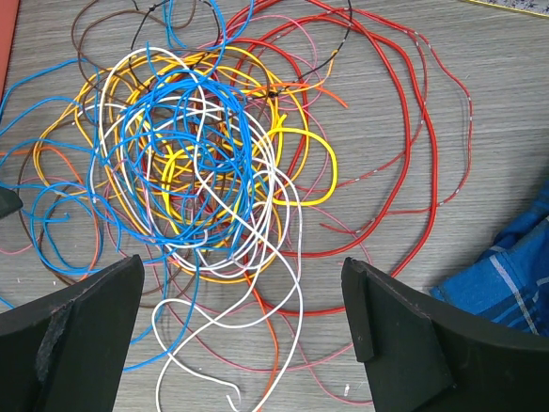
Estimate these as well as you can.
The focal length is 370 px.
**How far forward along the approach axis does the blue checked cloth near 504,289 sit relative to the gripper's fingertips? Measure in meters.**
I'd say 0.03m.

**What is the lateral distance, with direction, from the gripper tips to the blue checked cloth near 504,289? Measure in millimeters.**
162mm right to line up with the blue checked cloth near 504,289.

